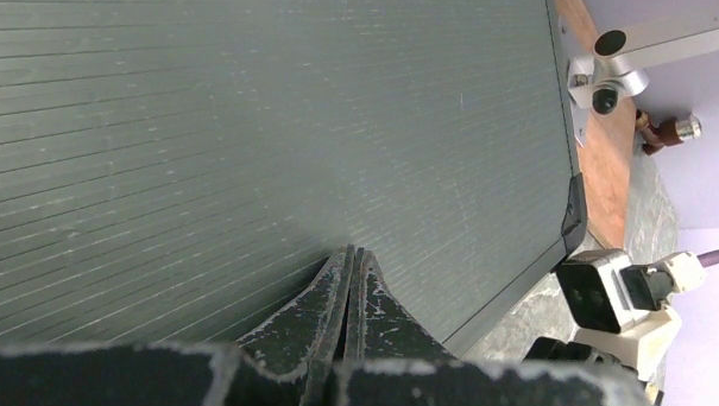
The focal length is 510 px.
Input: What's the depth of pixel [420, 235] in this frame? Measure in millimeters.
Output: 177 millimeters, roughly.
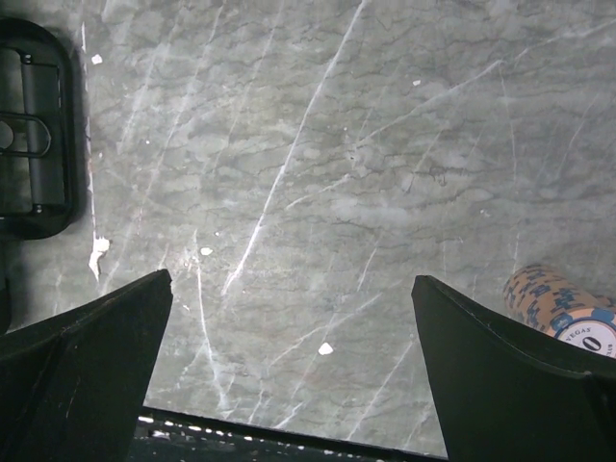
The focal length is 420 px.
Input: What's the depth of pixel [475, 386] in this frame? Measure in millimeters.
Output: 93 millimeters, roughly.
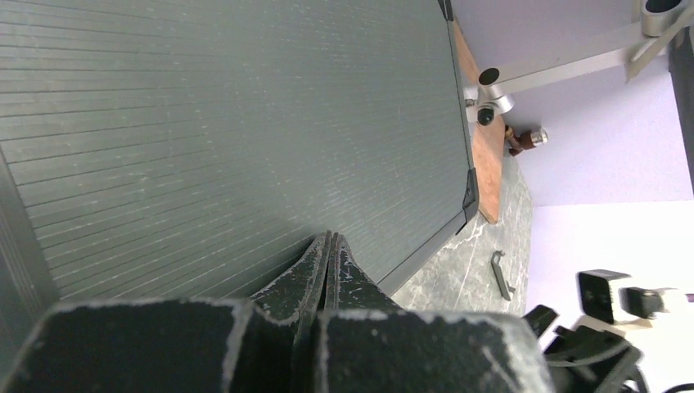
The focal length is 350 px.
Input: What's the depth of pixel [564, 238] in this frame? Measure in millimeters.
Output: 901 millimeters, roughly.
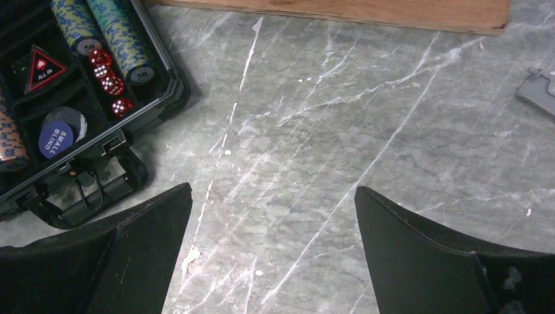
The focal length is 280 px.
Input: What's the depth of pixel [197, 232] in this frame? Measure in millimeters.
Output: 334 millimeters, roughly.
